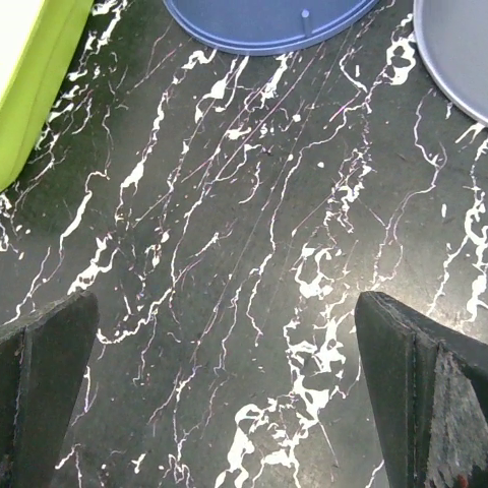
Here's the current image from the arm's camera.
From the jaws, how far left or right is the blue container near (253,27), in inches?
0.7 in to the right.
Along the viewing direction, how far away is the blue container, in inches?
About 14.9 in.
